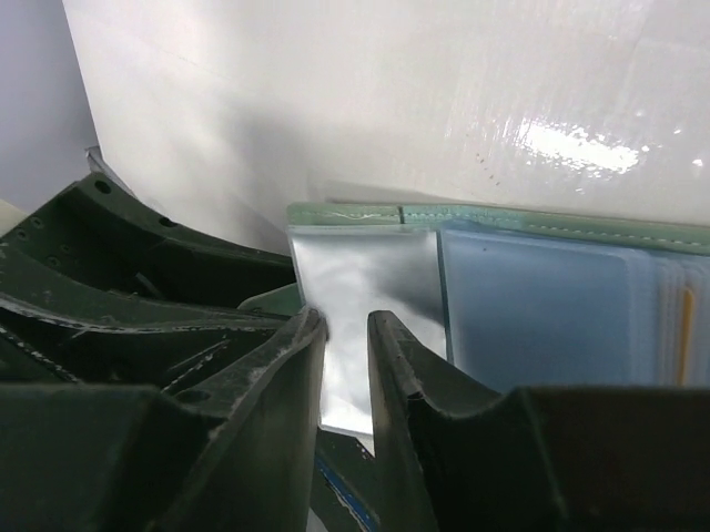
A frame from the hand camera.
### distance from camera to point (206,192)? Measure in centimeters.
29.8 cm

### Which object lies further away from the lens, point (656,52) or point (331,304)?
Point (331,304)

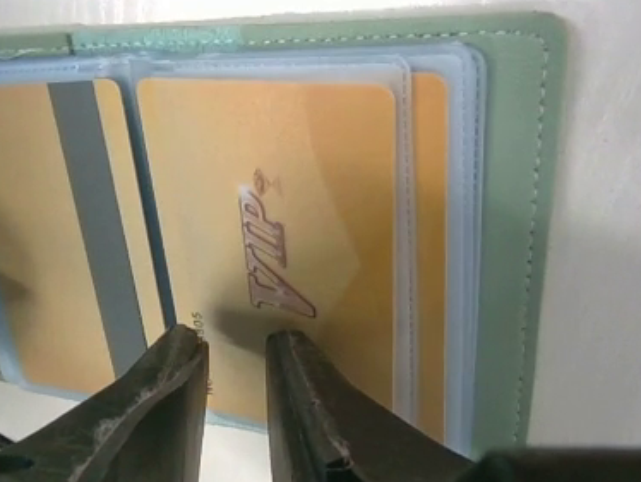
### distance from camera to point (640,227)? Measure in centimeters.
12.5 cm

### Which object lies further away from the lens, point (556,306) or point (213,333)?
Point (213,333)

